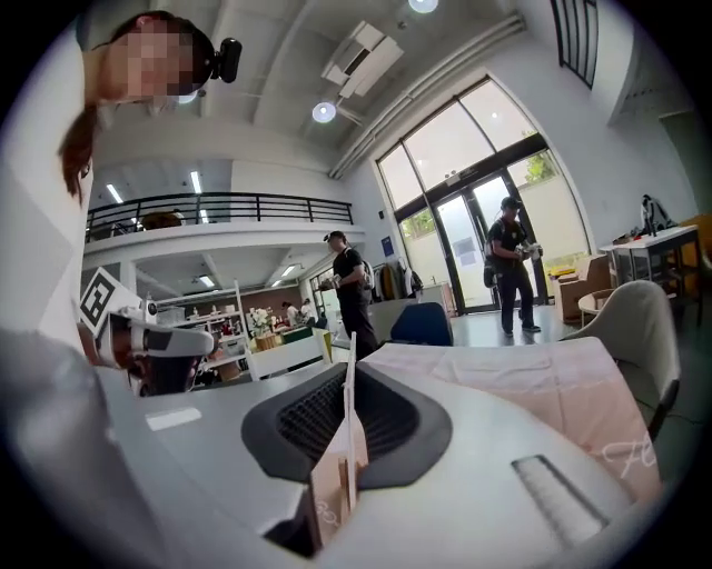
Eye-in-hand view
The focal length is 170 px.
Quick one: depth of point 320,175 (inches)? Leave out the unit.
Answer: 184.6
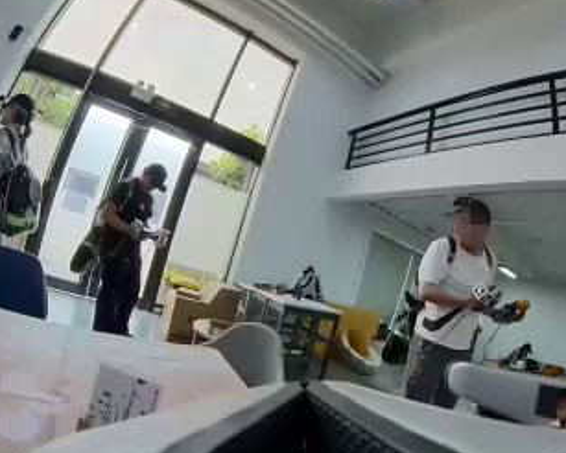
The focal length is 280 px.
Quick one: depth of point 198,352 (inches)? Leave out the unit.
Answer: 30.3
